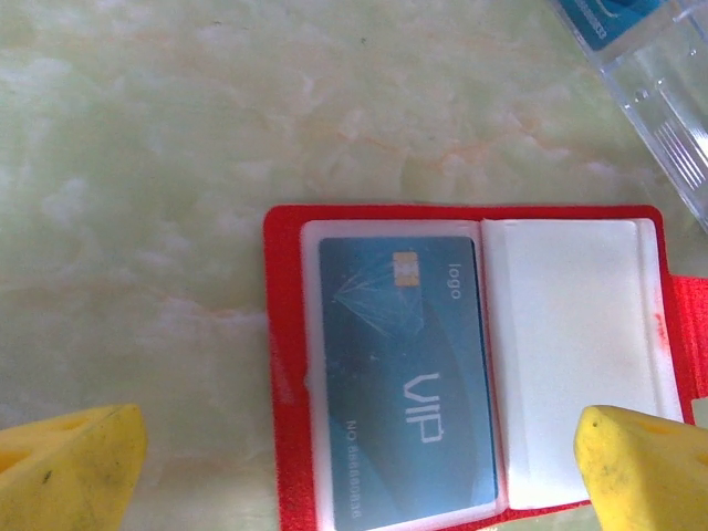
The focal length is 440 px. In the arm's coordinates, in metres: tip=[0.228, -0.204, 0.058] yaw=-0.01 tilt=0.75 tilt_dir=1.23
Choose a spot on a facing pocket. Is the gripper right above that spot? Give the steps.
Facing pocket: at (574, 364)
Going straight down, the gripper lands at: (326, 388)
Error right in the image ~ 0.089 m
Error up in the image ~ 0.007 m
Image right, in the arm's axes = (cos(yaw), sin(yaw)) = (cos(-0.01), sin(-0.01)) = (1.000, -0.010)
Image up, in the arm's axes = (-sin(yaw), cos(yaw)) = (0.010, 1.000)
Move = error right * image right + error up * image up = 0.089 * (1.000, -0.010) + 0.007 * (0.010, 1.000) = (0.089, 0.006) m
Target = tip + move = (0.228, -0.204) + (0.089, 0.006) = (0.317, -0.198) m
Length of the move = sqrt(0.089**2 + 0.006**2) = 0.089 m
Lined up (within 0.02 m)? 0.089 >= 0.02, so no
